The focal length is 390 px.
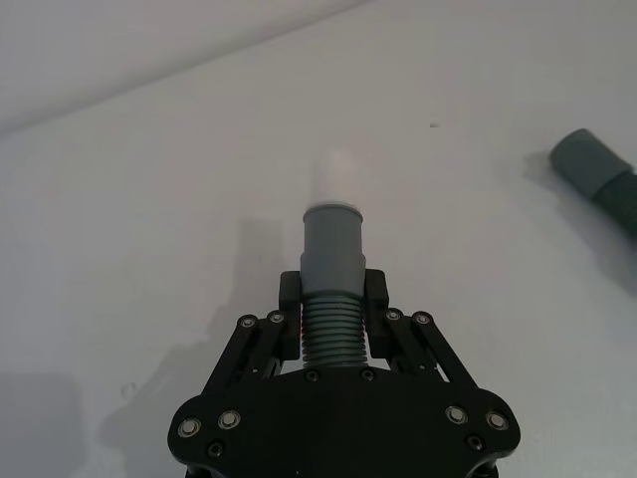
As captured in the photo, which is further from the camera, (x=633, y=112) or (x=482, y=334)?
(x=633, y=112)

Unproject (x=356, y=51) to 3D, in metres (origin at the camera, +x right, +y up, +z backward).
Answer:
(0.034, 0.164, -0.337)

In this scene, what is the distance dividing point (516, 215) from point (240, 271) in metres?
0.172

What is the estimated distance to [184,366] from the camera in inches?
7.16

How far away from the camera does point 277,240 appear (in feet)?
0.729

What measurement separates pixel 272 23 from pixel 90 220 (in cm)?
24.2

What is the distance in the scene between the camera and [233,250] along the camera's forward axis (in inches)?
8.53

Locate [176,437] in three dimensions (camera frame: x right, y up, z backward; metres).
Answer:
(-0.036, -0.051, -0.100)

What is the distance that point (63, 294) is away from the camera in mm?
197

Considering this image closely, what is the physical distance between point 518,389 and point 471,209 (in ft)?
0.354

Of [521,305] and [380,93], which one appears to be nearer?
[521,305]

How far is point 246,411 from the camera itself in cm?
10.6

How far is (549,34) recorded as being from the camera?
1.270ft

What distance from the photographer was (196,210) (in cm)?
23.1

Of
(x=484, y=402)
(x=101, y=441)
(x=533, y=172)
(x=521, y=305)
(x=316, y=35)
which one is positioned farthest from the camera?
(x=316, y=35)

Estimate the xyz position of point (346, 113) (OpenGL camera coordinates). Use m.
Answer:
(0.022, 0.094, -0.289)

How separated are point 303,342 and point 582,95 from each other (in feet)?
1.082

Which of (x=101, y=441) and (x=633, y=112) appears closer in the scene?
(x=101, y=441)

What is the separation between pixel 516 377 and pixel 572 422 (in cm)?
2.9

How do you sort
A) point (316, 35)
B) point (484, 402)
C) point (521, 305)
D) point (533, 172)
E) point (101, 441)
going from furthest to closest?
point (316, 35)
point (533, 172)
point (521, 305)
point (101, 441)
point (484, 402)

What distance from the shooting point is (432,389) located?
4.46 inches

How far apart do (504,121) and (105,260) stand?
0.288 meters

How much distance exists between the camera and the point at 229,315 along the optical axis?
196 mm
